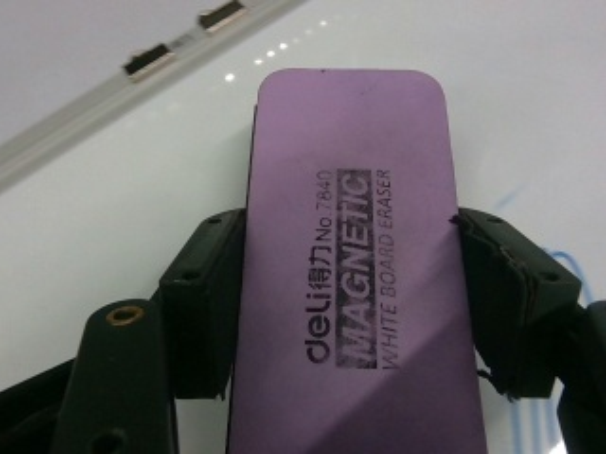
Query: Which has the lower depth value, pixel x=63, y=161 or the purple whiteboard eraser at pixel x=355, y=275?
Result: I'd say the purple whiteboard eraser at pixel x=355, y=275.
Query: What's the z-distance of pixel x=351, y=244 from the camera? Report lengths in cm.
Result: 8.6 centimeters from the camera.
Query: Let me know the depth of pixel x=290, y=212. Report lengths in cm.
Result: Depth: 8.9 centimeters.
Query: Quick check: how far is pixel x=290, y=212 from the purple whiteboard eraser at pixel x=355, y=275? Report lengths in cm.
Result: Estimated: 1.9 centimeters.
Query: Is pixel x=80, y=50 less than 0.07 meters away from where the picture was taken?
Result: no
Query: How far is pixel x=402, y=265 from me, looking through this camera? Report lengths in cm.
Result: Roughly 8.4 centimeters.
